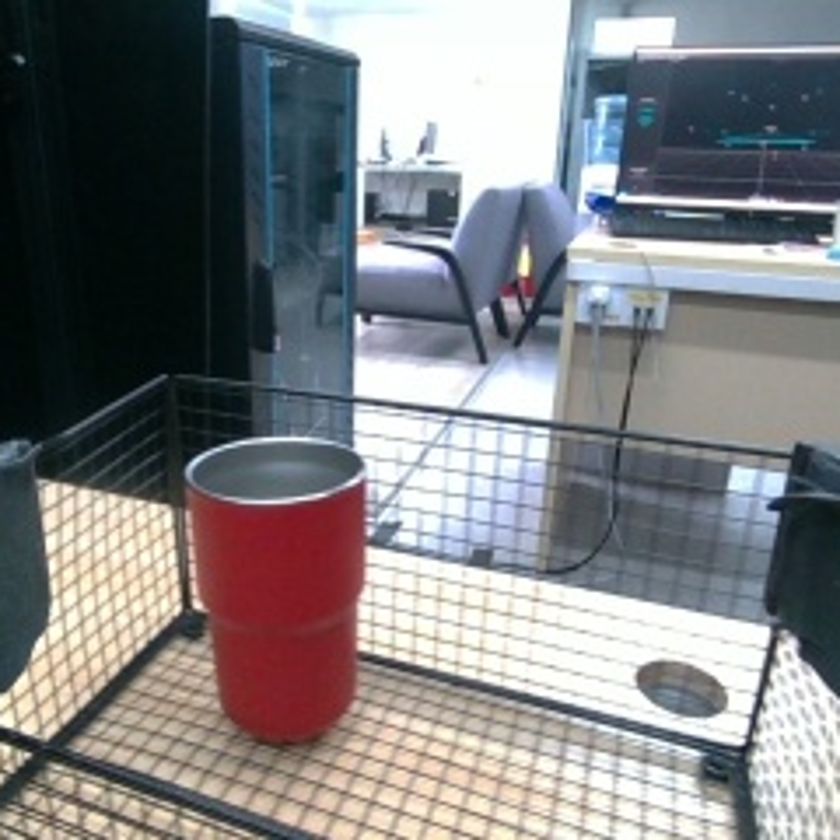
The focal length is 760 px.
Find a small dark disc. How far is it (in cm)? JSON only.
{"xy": [680, 687], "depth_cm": 43.9}
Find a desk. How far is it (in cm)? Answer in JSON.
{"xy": [827, 330], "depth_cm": 141.7}
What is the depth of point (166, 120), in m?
1.339
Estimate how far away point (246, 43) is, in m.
1.373
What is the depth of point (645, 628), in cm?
48.4
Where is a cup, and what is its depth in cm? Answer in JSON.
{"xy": [278, 586], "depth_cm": 33.0}
